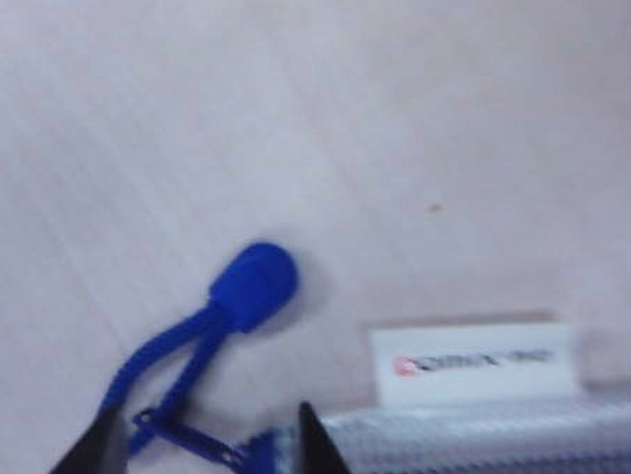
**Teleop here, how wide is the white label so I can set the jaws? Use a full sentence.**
For the white label, the width is 0.6 inches.

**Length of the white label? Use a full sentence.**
The longest measurement of the white label is around 1.6 inches.

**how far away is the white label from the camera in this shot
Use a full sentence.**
Seen from the camera, the white label lies at a depth of 5.2 inches.

